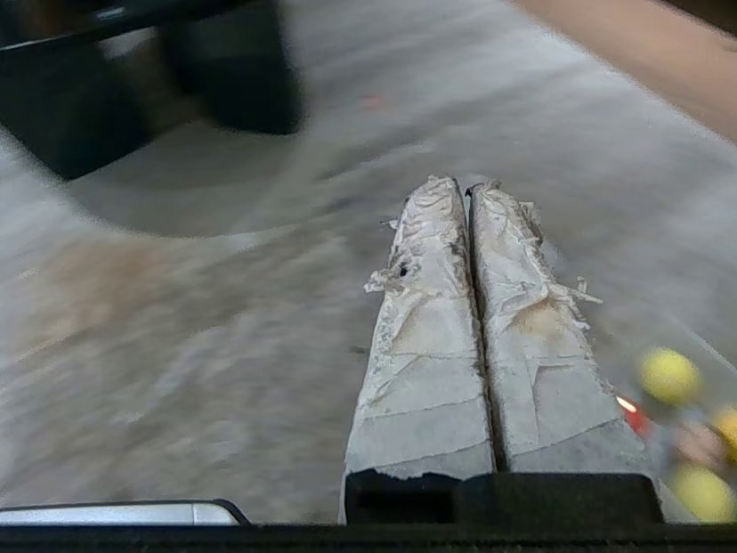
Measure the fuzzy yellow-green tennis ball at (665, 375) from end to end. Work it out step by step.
Actual size ~ 7.6 cm
Edges: (643, 360), (695, 395)
Apparent size = sqrt((695 - 643)**2 + (395 - 360)**2) = 63 px
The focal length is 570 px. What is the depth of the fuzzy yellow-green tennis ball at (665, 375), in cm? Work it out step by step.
Distance = focal length * actual size / apparent size = 570 * 7.6 / 63 = 68.8 cm
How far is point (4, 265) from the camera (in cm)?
111.3
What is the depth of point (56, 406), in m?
0.876
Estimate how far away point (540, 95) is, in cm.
127.9
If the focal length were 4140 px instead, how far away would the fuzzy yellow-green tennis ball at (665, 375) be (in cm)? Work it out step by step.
Distance = focal length * actual size / apparent size = 4140 * 7.6 / 63 = 499.4 cm
